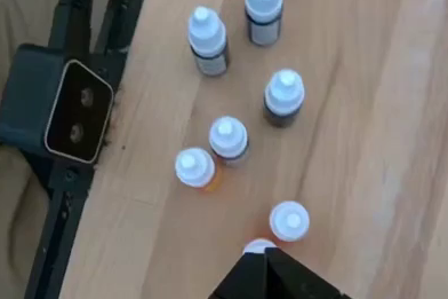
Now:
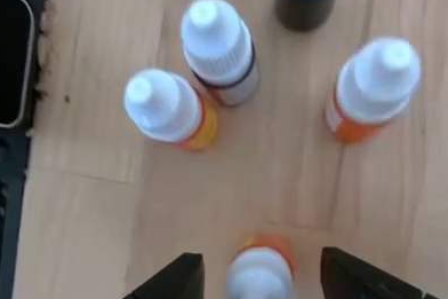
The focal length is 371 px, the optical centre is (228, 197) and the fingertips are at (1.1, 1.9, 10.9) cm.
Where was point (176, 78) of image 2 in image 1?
[204, 153]
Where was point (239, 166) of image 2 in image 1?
[231, 204]
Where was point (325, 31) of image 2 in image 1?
[292, 128]
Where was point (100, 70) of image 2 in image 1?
[148, 131]
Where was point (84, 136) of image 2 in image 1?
[131, 172]
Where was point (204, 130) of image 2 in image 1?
[214, 181]
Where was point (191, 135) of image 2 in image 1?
[207, 184]
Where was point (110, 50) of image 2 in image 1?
[157, 119]
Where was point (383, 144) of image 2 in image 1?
[320, 202]
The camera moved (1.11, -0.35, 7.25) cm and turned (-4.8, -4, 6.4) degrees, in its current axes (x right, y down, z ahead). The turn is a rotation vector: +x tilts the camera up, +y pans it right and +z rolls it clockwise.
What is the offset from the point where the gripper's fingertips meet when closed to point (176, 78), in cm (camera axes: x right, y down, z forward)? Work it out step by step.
In image 1: (204, 153)
Lens distortion: small
Corrected for the turn = (204, 153) rotated by (4.8, 4, -6.4) degrees = (223, 123)
Shift in x = 223 - 176 = 47 px
Pixels from centre = 223 - 228 = -5 px
Depth = (focal length * move right - pixels from centre * move ahead) / shift = (371 * 1.11 - (-5) * 7.25) / 47 = (411.81 - (-36.25)) / 47 = 448.06 / 47 = 9.5 cm
Right of the camera = (x - centre x) * depth / focal length = (176 - 228) * 9.5 / 371 = -1.3 cm
Down from the camera = (y - centre y) * depth / focal length = (78 - 197) * 9.5 / 371 = -3.0 cm
From the fingertips = (right, down, depth) - fingertips = (-1.3, -3.0, 9.5) - (1.1, 1.9, 10.9) = (-2.4, -4.9, -1.4) cm
Between the fingers? no
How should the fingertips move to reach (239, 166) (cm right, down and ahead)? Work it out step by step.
In image 1: (231, 204)
Lens distortion: small
Corrected for the turn = (231, 204) rotated by (4.8, 4, -6.4) degrees = (256, 171)
Shift in x = 256 - 239 = 17 px
Pixels from centre = 256 - 228 = 28 px
Depth = (focal length * move right - pixels from centre * move ahead) / shift = (371 * 1.11 - 28 * 7.25) / 17 = (411.81 - 203) / 17 = 208.81 / 17 = 12.3 cm
Right of the camera = (x - centre x) * depth / focal length = (239 - 228) * 12.3 / 371 = 0.4 cm
Down from the camera = (y - centre y) * depth / focal length = (166 - 197) * 12.3 / 371 = -1.0 cm
From the fingertips = (right, down, depth) - fingertips = (0.4, -1.0, 12.3) - (1.1, 1.9, 10.9) = (-0.7, -2.9, 1.4) cm
Between the fingers? no
